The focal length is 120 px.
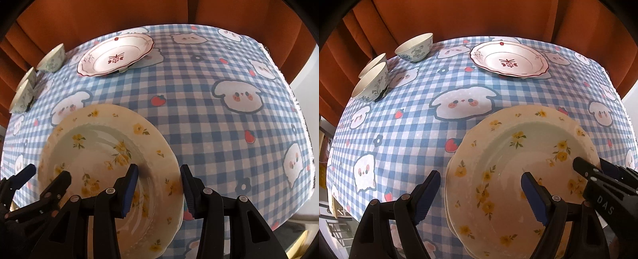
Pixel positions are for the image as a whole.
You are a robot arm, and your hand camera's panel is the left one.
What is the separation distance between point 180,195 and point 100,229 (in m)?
0.071

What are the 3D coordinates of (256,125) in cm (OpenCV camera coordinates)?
(16.7, -1.9, 16.0)

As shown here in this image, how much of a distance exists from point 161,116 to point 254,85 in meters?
0.223

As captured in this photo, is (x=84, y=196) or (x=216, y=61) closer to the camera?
(x=84, y=196)

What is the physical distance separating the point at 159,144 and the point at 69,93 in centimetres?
25.1

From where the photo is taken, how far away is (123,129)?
0.124 metres

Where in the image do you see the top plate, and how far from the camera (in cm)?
(99,159), 13.6 cm

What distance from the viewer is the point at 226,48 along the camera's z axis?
23.9 cm

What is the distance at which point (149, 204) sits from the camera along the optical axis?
0.104 meters

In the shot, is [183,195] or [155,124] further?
[155,124]

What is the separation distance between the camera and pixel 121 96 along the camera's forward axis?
194mm

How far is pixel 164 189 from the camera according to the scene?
0.099 meters

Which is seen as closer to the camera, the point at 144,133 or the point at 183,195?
the point at 183,195

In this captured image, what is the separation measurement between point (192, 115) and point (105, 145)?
124 millimetres

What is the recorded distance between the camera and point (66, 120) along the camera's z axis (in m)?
0.132

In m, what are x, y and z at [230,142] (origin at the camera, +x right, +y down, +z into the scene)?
(0.103, 0.008, 0.155)

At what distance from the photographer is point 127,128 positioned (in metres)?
0.124

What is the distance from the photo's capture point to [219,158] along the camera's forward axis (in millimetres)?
149
